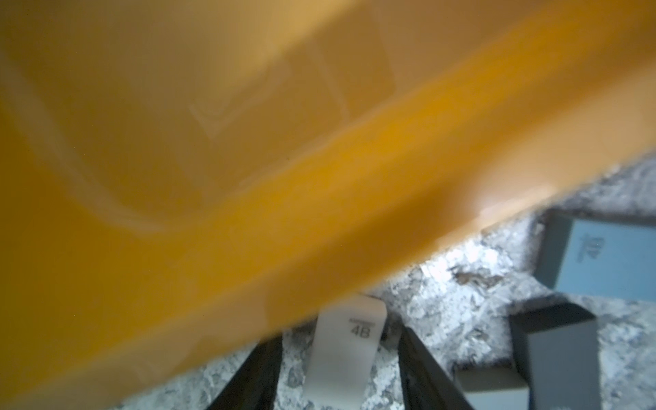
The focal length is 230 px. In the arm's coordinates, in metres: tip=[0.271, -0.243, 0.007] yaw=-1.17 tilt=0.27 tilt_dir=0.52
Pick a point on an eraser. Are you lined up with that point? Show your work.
Eraser: at (337, 362)
Where the gripper would land: (335, 339)
Error right in the image ≈ 0.001 m
Error up in the image ≈ -0.004 m
Image right, in the arm's axes = (cos(yaw), sin(yaw)) = (cos(-1.17), sin(-1.17)) = (0.390, -0.921)
Image up, in the arm's axes = (-sin(yaw), cos(yaw)) = (0.921, 0.390)
Move = error right × image right + error up × image up = 0.001 × (0.390, -0.921) + (-0.004) × (0.921, 0.390) = (-0.003, -0.002) m
Target = tip + move = (0.271, -0.243) + (-0.003, -0.002) = (0.268, -0.245) m
Distance to move = √((-0.003)² + (-0.002)²) = 0.004 m
Lined up (within 0.02 m)? 0.004 < 0.02, so yes
